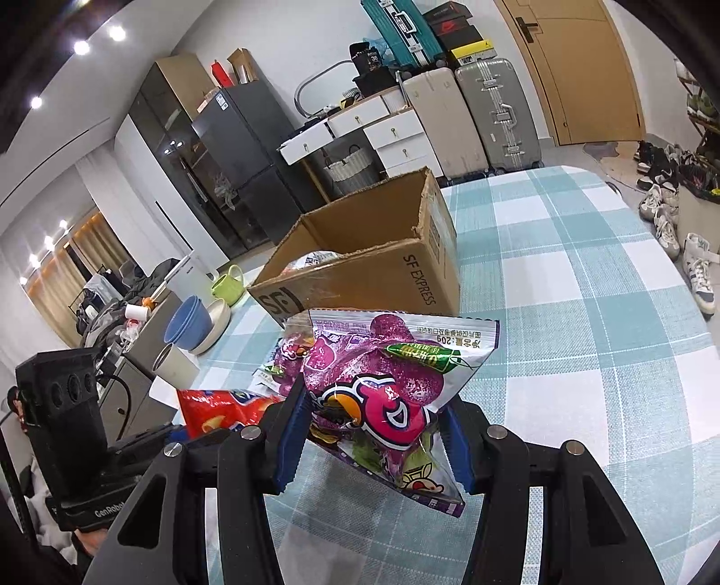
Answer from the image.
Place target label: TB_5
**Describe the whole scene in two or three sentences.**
A black gripper holds a shiny purple snack packet above a table with a checked cloth, where an open cardboard box and a red packet also sit. Behind the table are suitcases, white drawers, a dark fridge and a wooden door. Several pairs of shoes are on the right, and a cluttered counter is on the left.

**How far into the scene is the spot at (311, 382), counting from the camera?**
~10.0cm

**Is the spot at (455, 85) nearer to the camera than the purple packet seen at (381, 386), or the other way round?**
the purple packet seen at (381, 386)

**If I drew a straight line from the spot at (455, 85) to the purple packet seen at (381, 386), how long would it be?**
~186.6cm

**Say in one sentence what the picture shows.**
The picture shows a gripper holding a colourful snack packet over a table in a lived-in room.

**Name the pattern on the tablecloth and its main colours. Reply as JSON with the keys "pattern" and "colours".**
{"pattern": "checked", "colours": ["blue-green", "white"]}

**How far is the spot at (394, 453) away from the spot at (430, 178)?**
~26.8cm

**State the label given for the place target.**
The place target's label is TB_5.

